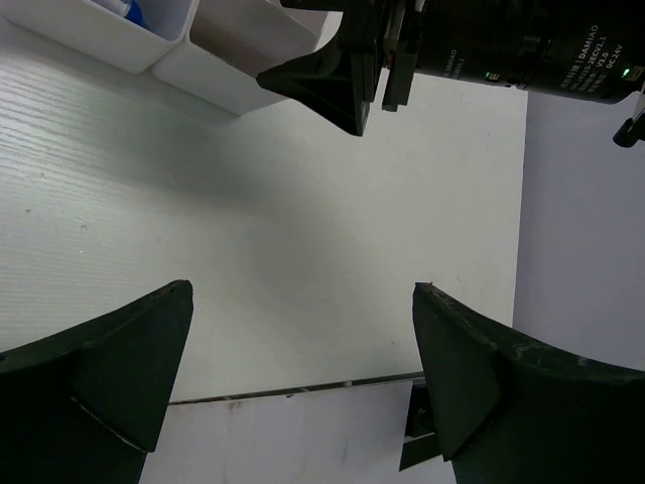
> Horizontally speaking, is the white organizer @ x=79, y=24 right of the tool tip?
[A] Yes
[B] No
B
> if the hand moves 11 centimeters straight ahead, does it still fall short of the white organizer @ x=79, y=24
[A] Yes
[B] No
A
